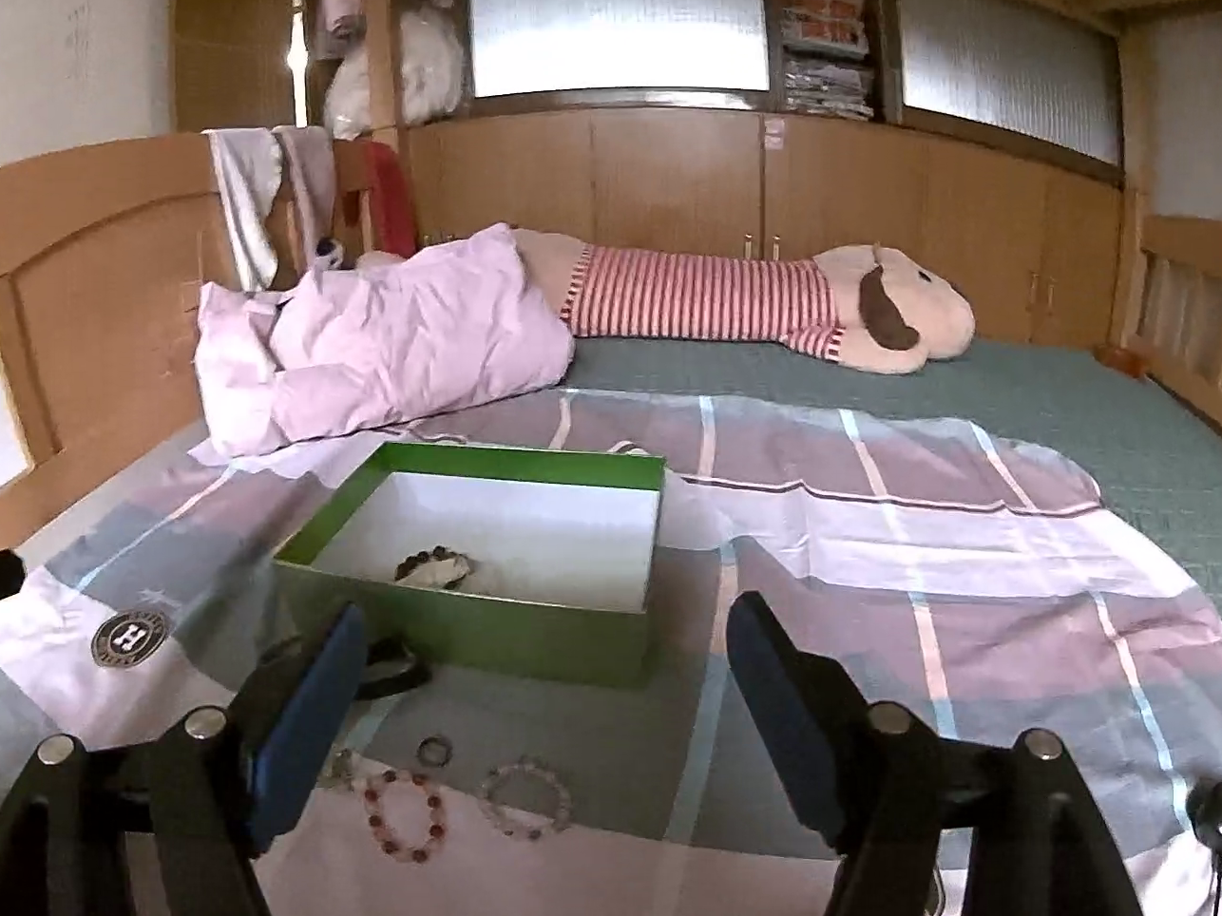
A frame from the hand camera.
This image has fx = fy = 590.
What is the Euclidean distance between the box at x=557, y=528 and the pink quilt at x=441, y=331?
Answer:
It comes to 38.1 centimetres.
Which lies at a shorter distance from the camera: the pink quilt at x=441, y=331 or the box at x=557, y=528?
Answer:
The nearer one is the box.
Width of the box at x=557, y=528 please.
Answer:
Somewhere near 29.6 centimetres.
